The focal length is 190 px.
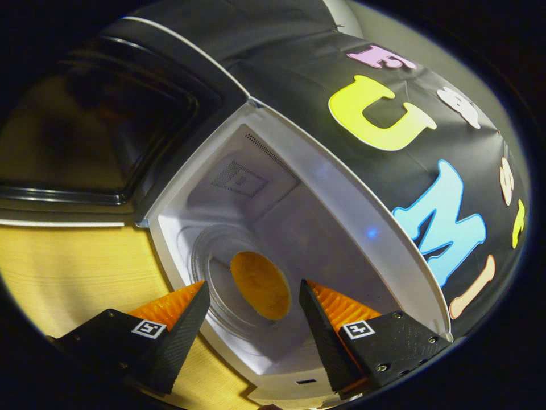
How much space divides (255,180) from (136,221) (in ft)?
0.680

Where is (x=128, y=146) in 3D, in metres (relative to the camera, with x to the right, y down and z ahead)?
(-0.133, -0.064, 0.120)

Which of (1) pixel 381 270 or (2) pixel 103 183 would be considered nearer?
(1) pixel 381 270

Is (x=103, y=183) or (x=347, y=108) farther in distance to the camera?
(x=347, y=108)

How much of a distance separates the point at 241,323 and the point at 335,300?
0.138m

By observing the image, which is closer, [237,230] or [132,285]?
[132,285]

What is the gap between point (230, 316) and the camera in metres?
0.173

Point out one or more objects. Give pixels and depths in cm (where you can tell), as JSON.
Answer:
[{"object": "golden bun", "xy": [260, 285]}, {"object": "white microwave oven", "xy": [323, 188], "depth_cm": 12.4}]

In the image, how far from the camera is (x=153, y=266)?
187 mm

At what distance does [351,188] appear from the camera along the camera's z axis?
112 mm

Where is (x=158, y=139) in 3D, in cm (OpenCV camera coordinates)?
(-10.8, -7.3, 13.8)

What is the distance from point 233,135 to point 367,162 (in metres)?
0.416

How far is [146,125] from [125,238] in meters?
0.167

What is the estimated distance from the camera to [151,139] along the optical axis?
133mm

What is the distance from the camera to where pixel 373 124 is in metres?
0.442

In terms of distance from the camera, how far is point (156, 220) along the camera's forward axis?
0.648 feet

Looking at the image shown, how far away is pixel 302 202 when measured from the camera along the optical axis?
353 mm

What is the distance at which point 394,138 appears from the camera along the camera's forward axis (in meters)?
0.408
